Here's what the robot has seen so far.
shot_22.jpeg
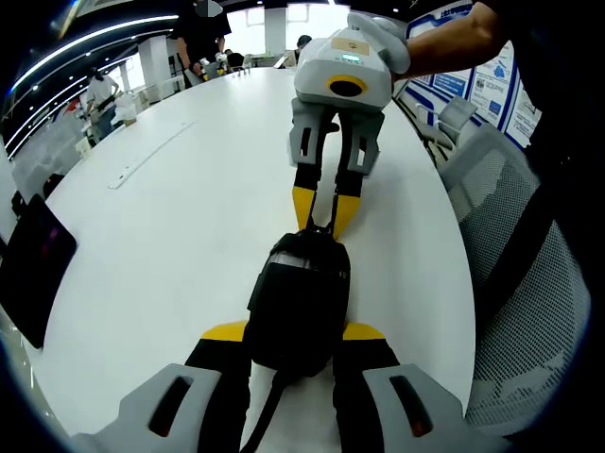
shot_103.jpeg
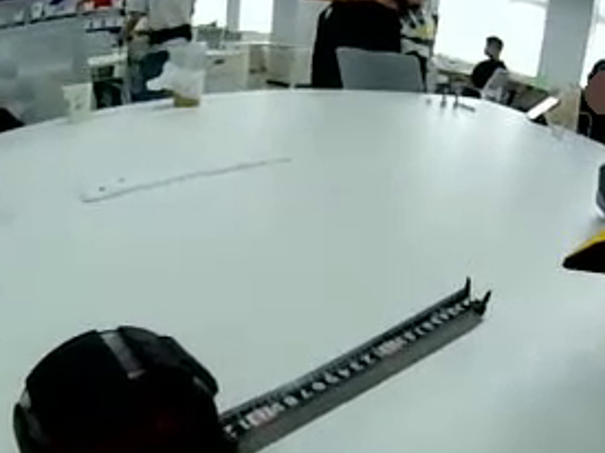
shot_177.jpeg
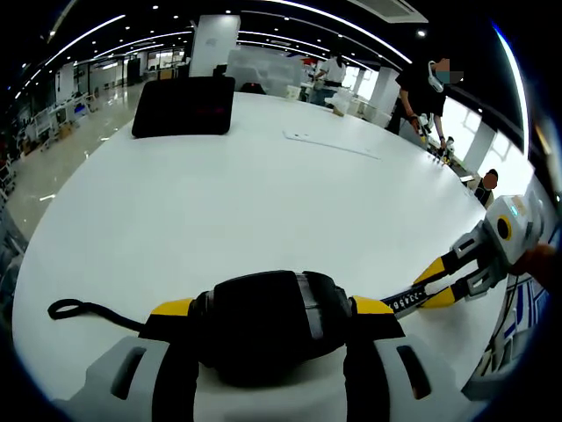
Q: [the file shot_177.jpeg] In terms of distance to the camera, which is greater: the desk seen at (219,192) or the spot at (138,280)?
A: desk seen at (219,192)
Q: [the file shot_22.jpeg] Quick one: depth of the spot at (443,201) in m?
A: 0.255
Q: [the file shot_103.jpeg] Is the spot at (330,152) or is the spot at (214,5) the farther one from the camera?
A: spot at (214,5)
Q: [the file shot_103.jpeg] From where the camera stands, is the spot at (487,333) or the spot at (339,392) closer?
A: spot at (339,392)
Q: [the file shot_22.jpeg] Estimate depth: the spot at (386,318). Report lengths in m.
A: 0.154
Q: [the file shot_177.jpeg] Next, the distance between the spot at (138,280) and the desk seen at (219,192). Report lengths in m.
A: 0.146
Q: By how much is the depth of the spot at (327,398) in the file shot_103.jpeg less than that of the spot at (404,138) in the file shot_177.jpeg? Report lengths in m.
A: 0.858
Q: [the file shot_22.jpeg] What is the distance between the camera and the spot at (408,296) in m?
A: 0.166
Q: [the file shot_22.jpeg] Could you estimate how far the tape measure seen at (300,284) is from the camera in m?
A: 0.083
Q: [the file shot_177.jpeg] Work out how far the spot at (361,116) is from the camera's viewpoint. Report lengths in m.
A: 5.022
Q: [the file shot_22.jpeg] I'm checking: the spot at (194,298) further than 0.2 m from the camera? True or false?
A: false
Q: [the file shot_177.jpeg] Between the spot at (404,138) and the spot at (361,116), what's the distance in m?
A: 5.051
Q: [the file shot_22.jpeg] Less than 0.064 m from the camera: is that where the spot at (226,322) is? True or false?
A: false
